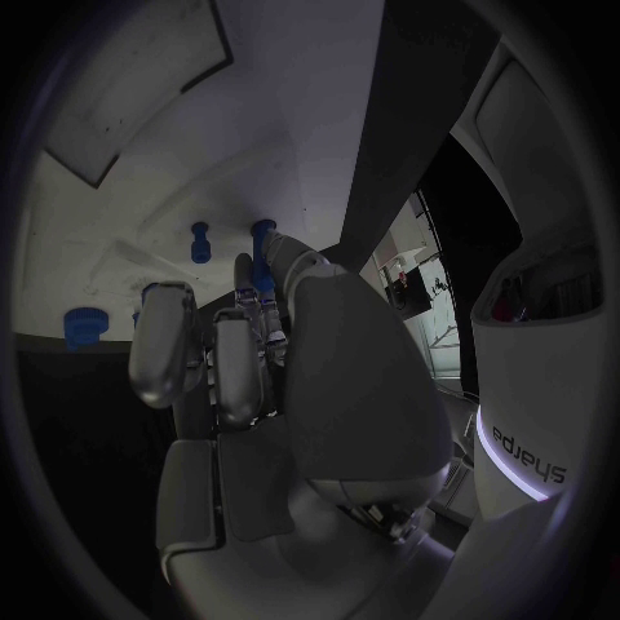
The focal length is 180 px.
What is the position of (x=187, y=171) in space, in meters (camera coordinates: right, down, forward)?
(-0.059, -0.056, 0.065)

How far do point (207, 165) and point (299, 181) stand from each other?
60 mm

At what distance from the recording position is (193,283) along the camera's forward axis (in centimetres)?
16.6

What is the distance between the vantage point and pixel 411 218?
1.41m

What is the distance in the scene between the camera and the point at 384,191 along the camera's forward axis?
0.16 meters

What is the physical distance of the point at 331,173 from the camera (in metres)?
0.11

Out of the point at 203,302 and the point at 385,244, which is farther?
the point at 385,244

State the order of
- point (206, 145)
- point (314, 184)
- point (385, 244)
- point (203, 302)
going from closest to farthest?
point (206, 145) < point (314, 184) < point (203, 302) < point (385, 244)

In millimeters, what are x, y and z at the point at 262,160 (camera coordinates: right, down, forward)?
(-23, -65, 80)

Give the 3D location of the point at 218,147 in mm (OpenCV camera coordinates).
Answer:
(-41, -61, 63)

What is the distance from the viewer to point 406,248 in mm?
1366

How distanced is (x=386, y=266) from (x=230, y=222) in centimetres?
166.2

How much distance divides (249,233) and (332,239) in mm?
118

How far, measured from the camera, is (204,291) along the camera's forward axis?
0.638ft

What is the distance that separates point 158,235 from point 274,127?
9.1cm

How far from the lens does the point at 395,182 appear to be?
14.8cm

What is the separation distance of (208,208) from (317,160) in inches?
2.86

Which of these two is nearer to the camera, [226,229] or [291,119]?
[291,119]

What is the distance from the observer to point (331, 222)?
6.97 inches

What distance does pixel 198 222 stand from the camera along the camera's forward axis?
0.10 metres

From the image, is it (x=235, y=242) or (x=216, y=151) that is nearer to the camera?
(x=216, y=151)

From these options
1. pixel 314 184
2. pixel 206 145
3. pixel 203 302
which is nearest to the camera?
pixel 206 145

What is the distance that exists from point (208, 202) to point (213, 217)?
0.044 ft
